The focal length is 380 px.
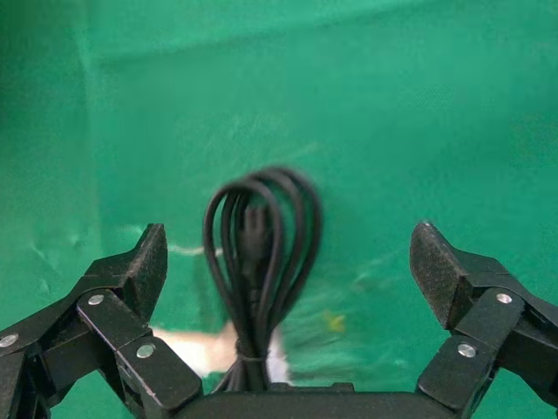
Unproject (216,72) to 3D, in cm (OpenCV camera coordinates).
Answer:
(-4.3, -9.3, 25.7)

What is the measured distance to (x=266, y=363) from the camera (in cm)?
24.3

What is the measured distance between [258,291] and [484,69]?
0.638 feet

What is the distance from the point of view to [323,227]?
244 mm

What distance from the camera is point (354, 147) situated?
242 mm

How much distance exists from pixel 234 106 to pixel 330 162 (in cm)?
7.4

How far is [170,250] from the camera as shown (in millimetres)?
258

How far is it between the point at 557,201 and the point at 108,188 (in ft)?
0.943

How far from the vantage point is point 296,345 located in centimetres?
24.4

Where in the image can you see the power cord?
[261,243]

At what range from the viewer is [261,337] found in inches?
9.41

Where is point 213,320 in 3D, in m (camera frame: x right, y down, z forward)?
(-0.044, 0.075, 0.252)

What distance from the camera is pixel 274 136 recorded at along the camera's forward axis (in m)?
0.250

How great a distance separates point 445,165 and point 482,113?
0.038 metres

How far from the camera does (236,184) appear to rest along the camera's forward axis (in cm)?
24.4
